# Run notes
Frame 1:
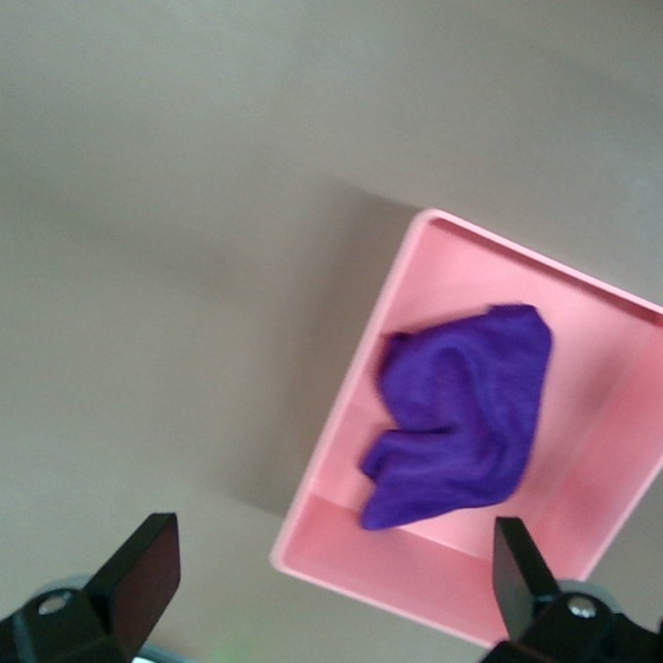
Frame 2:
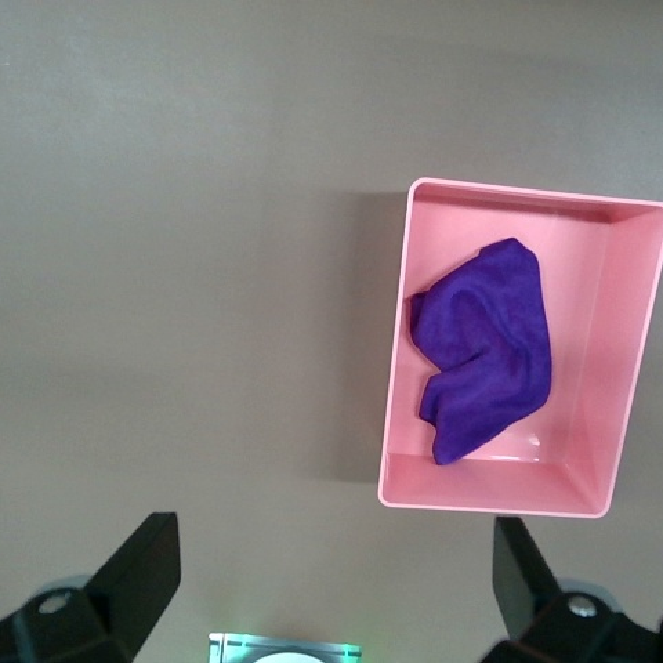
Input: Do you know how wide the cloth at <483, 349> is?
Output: 13.7 centimeters
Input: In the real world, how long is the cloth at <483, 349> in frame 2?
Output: 20.8 centimeters
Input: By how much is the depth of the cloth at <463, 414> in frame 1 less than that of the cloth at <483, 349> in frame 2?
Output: 10.5 centimeters
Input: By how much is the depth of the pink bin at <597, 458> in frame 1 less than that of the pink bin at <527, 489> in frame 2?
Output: 10.7 centimeters
